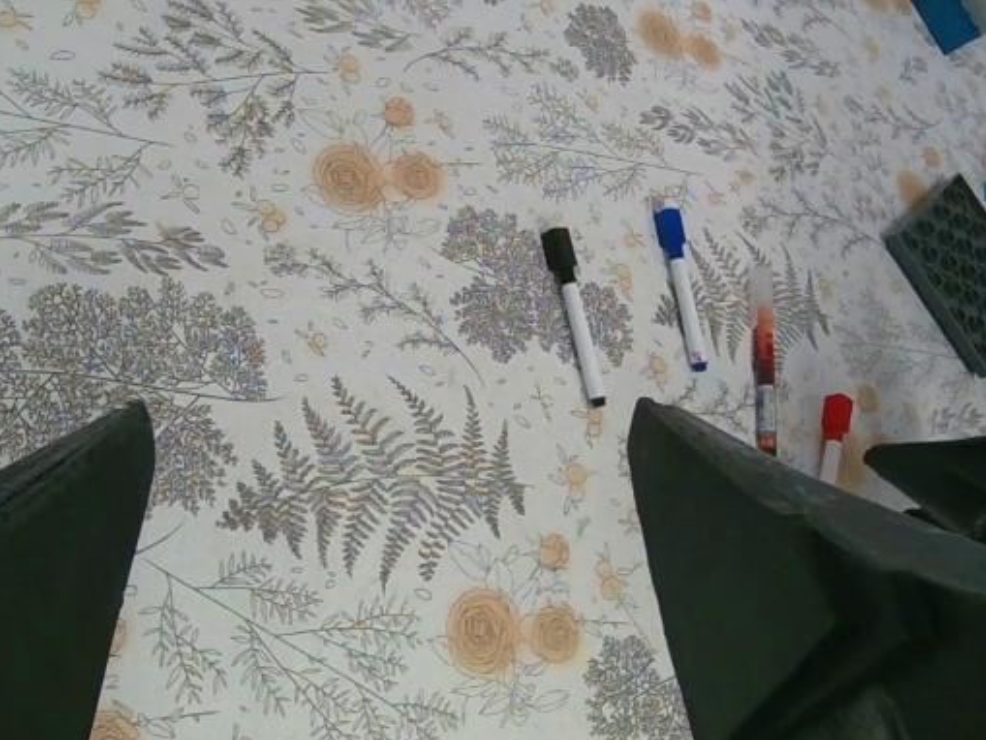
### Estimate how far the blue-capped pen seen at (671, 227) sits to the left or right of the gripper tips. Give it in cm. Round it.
right by 17

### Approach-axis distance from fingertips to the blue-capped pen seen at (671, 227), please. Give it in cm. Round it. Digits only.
30

